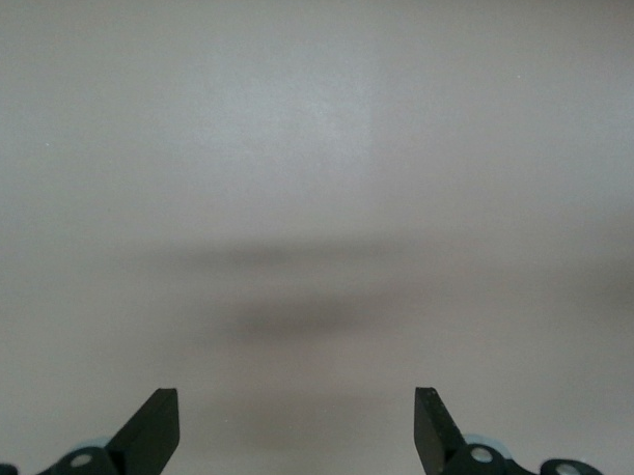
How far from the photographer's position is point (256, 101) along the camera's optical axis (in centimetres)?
47.6

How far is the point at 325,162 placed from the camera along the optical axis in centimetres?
49.0

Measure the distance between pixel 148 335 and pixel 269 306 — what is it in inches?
6.29

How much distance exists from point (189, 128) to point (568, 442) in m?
0.672

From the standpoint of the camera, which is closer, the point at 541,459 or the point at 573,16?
the point at 573,16

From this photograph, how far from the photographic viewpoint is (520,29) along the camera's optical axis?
1.551ft

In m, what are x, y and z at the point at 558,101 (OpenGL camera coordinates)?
(0.296, 0.167, -0.486)

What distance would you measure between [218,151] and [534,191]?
1.302 ft

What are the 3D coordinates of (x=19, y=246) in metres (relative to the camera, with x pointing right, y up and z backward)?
(-0.363, -0.011, -0.491)

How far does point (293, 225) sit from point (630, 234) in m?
0.444

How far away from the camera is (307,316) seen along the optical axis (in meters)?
0.525

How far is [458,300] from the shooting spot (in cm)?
52.7

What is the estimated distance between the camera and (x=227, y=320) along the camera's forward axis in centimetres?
52.1

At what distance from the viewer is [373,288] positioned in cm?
52.1

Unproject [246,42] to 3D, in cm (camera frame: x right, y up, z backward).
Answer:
(-8.1, 22.5, -46.5)

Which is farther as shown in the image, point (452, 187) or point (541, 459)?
point (541, 459)

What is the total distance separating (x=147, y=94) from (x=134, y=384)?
36.6 cm

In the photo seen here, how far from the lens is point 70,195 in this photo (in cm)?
48.4

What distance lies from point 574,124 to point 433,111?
7.08 inches

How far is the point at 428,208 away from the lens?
50.4 centimetres
